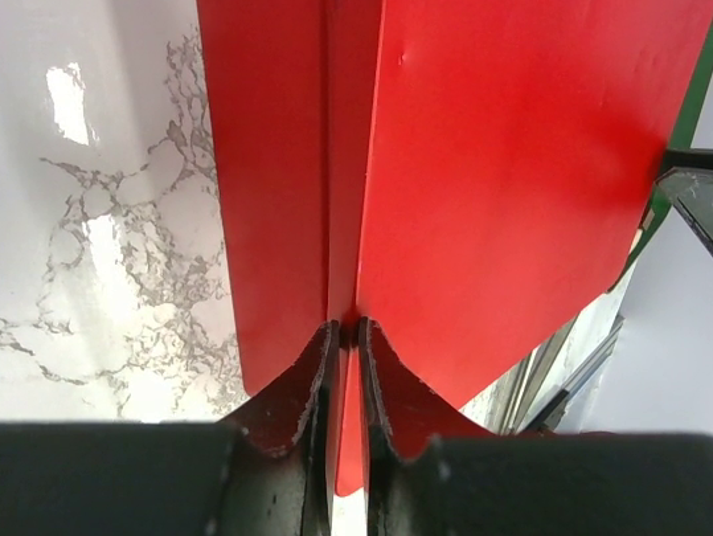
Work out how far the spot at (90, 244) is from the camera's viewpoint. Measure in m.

Approximately 0.154 meters.

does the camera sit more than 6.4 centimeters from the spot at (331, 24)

Yep.

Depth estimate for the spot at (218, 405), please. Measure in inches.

Approximately 8.8 inches.

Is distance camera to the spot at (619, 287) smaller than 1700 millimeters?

Yep.

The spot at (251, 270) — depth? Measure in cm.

Approximately 17.8 centimeters.

